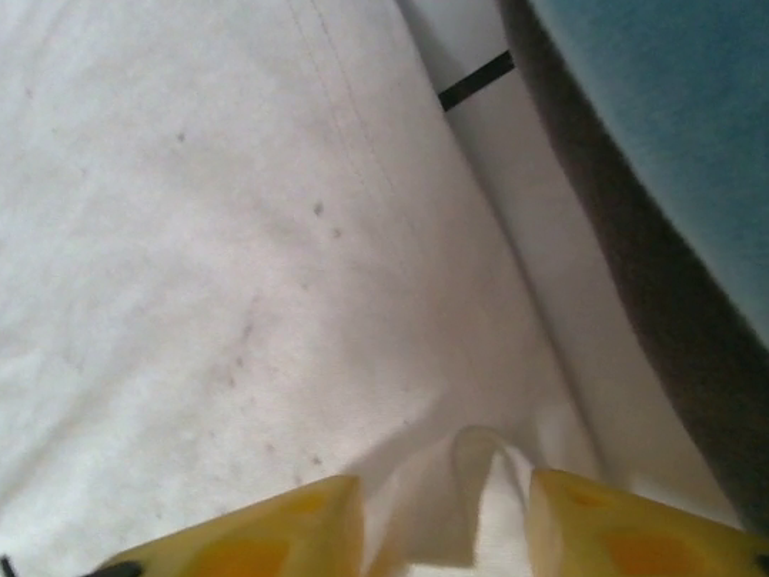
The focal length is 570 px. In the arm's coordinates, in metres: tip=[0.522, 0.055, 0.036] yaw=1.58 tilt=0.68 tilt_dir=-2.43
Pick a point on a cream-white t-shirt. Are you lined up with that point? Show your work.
Cream-white t-shirt: at (163, 232)
Going straight down, the gripper lands at: (493, 471)
Offset right in the picture ≈ -0.092 m
Offset up in the picture ≈ 0.056 m
Picture right, in the arm's axes = (cos(yaw), sin(yaw)) = (cos(1.58), sin(1.58)) = (-0.009, 1.000)
Picture up, in the arm's axes = (-sin(yaw), cos(yaw)) = (-1.000, -0.009)
Move = offset right · picture right + offset up · picture up = -0.092 · (-0.009, 1.000) + 0.056 · (-1.000, -0.009) = (-0.055, -0.093) m
Goal = tip + move = (0.522, 0.055) + (-0.055, -0.093) = (0.467, -0.038) m
Length of the move = √((-0.055)² + (-0.093)²) = 0.108 m
Lined up (within 0.02 m)? 0.108 ≥ 0.02, so no
